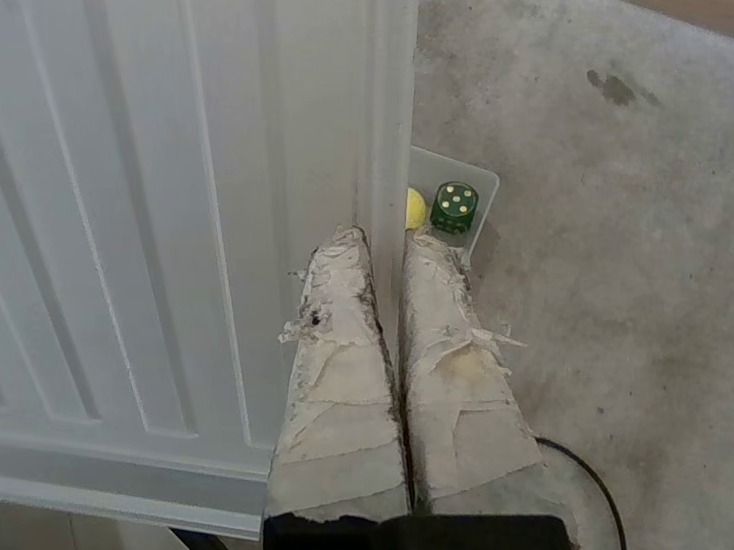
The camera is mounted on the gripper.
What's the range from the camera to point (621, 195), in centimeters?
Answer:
Around 74.5 cm.
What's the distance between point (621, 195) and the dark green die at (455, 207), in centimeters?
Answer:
~23.0 cm
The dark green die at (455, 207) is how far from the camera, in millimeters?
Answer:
The camera is 689 mm from the dark green die at (455, 207).
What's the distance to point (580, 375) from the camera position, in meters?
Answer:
About 0.666 m from the camera.
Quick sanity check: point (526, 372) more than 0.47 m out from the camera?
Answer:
Yep.
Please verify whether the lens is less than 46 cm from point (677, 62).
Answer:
Nope.
